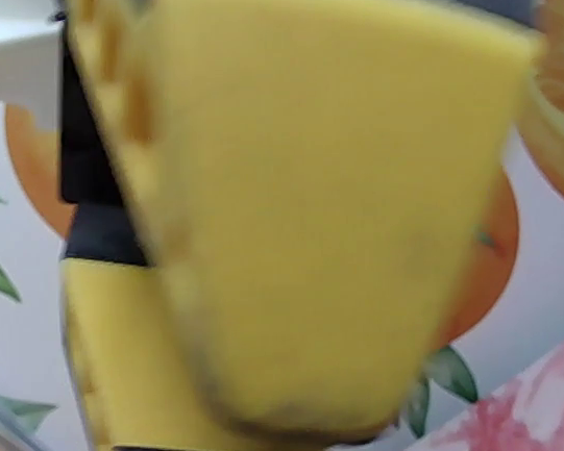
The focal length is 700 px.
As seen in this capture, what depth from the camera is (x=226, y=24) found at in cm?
5.2

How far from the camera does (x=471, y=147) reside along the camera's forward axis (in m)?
0.06

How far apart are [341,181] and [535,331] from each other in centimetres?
69.6

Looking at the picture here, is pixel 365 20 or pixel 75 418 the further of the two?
pixel 75 418

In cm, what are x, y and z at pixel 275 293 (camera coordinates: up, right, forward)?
(-0.6, -0.1, 6.0)

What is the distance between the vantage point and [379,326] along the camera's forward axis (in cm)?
6.2

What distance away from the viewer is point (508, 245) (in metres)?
0.67

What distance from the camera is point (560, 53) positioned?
1.961 ft

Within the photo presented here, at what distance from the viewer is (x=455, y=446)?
64.6 cm

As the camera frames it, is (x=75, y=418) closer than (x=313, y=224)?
No

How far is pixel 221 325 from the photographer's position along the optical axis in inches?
2.39

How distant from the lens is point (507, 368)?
71.3 centimetres

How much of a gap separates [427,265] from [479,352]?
69.1 cm

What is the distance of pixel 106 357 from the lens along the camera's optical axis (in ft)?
0.31

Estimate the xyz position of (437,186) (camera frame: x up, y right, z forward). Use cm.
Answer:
(0.3, 1.3, 5.8)

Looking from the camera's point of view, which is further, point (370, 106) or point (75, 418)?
point (75, 418)

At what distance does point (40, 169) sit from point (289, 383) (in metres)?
0.68

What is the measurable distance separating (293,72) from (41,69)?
0.09m

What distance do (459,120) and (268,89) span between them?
0.02 meters

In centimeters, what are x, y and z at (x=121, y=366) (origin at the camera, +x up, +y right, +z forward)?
(-1.9, -2.2, 9.5)

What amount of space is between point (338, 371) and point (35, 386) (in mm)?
809
